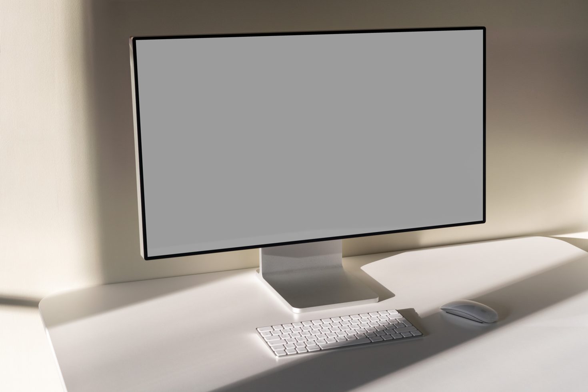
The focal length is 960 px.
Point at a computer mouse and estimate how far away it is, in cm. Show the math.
Pixel: (471, 311)
Edges: (440, 307), (497, 316)
Span in the image = sqrt((497 - 440)^2 + (316 - 307)^2) = 58 px
Real span ≈ 10.0 cm
Depth = focal length * real span / span in the image = 960 * 10.0 / 58 = 165.5 cm
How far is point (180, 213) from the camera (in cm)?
164.1
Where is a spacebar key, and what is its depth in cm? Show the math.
Pixel: (345, 343)
Edges: (320, 346), (370, 340)
Span in the image = sqrt((370 - 320)^2 + (346 - 340)^2) = 50 px
Real span ≈ 8.2 cm
Depth = focal length * real span / span in the image = 960 * 8.2 / 50 = 157.4 cm
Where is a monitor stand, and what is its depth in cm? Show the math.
Pixel: (312, 276)
Edges: (259, 261), (377, 297)
Span in the image = sqrt((377 - 259)^2 + (297 - 261)^2) = 123 px
Real span ≈ 23.1 cm
Depth = focal length * real span / span in the image = 960 * 23.1 / 123 = 180.3 cm
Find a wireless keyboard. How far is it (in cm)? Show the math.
Pixel: (337, 333)
Edges: (264, 339), (413, 325)
Span in the image = sqrt((413 - 264)^2 + (339 - 325)^2) = 150 px
Real span ≈ 24.7 cm
Depth = focal length * real span / span in the image = 960 * 24.7 / 150 = 158.1 cm
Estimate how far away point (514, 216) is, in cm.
215.4
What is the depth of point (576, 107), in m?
2.17
